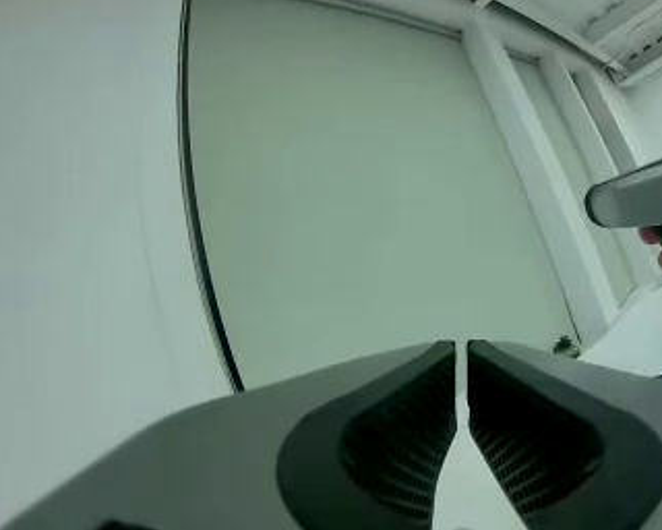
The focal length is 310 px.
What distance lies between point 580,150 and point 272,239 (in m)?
2.327

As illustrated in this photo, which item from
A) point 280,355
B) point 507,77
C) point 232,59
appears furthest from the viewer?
point 507,77

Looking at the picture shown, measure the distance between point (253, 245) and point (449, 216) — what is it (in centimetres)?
75.6

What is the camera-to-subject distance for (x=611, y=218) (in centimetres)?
10.9

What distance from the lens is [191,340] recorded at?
717 mm

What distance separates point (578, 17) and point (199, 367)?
11.459ft

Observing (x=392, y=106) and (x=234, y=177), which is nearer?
(x=234, y=177)

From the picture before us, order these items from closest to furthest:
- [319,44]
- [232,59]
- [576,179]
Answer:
[232,59] → [319,44] → [576,179]

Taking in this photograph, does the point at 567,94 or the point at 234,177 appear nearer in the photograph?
the point at 234,177

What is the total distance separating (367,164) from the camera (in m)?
1.128

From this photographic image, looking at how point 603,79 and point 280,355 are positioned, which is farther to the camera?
point 603,79

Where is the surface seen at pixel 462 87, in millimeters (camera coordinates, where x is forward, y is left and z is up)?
(1423, -663, 968)

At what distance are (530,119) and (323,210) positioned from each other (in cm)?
128.7

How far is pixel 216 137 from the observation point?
0.971 metres

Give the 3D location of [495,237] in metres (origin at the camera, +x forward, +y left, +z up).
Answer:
(1.270, -0.722, 0.107)

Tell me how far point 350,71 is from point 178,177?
84.0cm

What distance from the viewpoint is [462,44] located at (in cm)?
151.3

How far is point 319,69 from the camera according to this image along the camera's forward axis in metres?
1.136

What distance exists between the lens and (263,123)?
1.027 m

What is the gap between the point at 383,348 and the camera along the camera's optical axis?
3.313 feet

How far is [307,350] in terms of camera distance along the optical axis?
0.941 m

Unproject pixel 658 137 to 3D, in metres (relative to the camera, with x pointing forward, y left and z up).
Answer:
(2.193, -3.935, 1.453)

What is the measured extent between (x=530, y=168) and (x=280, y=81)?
4.255 feet
